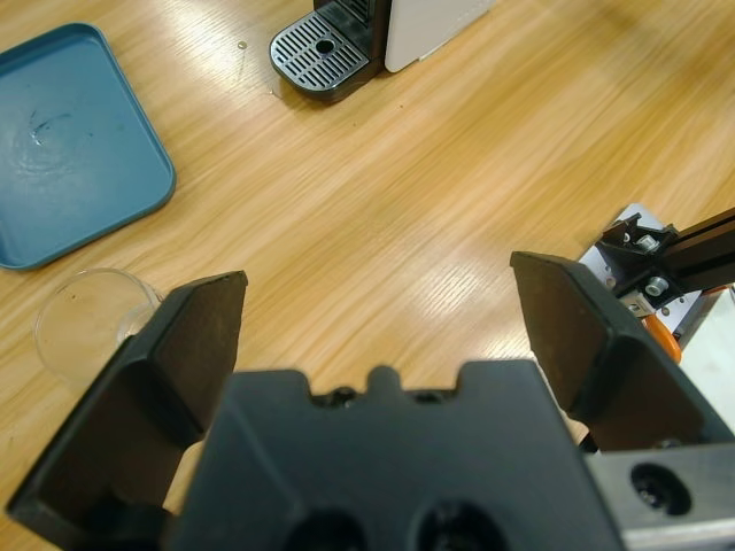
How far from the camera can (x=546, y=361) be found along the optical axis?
0.098 meters

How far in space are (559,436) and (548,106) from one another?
43.8 cm

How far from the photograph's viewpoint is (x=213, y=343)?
0.315 feet

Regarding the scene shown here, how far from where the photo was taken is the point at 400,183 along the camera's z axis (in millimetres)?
341

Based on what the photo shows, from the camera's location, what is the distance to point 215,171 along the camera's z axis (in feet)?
1.067

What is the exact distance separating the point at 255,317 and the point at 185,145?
7.26 inches

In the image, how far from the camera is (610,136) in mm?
377

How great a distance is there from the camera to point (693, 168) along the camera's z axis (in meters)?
0.379

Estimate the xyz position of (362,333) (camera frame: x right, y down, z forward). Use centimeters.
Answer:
(-1.2, 3.2, 30.5)

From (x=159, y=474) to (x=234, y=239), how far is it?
267 mm

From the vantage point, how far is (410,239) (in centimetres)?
32.9

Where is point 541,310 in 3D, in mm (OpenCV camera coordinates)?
(49, 4, 100)

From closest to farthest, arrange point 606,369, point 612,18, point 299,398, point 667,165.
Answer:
point 299,398 < point 606,369 < point 667,165 < point 612,18

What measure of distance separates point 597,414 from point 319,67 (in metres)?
0.372

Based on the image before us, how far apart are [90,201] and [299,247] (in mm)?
193

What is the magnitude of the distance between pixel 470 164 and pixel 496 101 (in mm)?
87

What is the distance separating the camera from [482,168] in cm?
35.3

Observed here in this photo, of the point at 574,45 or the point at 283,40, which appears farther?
the point at 574,45

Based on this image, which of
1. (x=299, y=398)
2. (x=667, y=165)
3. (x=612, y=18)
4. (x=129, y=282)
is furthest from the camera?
(x=612, y=18)

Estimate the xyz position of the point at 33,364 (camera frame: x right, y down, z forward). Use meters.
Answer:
(-0.281, 0.055, 0.274)

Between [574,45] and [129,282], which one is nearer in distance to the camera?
[129,282]

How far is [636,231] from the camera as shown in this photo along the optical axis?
317 mm

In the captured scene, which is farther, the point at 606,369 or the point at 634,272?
the point at 634,272
